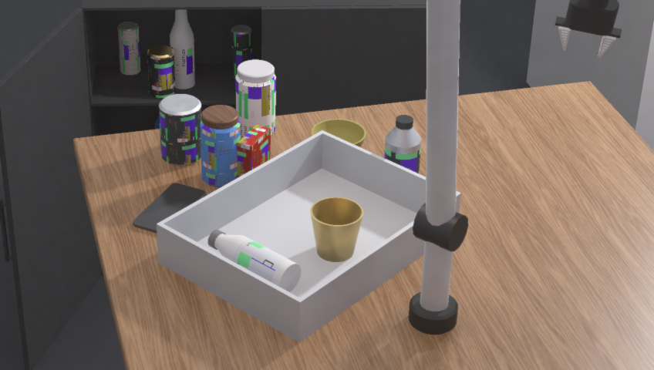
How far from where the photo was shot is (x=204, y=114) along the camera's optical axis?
2.36m

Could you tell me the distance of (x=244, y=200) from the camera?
2323 millimetres

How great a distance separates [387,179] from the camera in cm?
236.8

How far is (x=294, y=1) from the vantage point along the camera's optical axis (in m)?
3.40

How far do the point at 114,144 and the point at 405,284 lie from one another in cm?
65.3

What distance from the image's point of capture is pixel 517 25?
514.6cm

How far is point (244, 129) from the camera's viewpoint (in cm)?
253.8

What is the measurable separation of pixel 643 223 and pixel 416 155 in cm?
40.1

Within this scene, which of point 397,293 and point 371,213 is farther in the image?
point 371,213

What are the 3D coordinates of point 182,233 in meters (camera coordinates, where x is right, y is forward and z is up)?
(-0.232, 2.225, -0.077)

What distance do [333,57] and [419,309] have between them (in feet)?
4.78

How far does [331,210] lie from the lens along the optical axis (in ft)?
7.38

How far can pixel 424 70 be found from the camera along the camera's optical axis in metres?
3.48

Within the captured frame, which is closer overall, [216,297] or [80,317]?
[216,297]

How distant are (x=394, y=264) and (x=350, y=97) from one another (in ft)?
4.45

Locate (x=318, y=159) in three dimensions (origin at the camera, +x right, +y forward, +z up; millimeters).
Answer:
(-16, 2449, 44)

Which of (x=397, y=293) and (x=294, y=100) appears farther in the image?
(x=294, y=100)
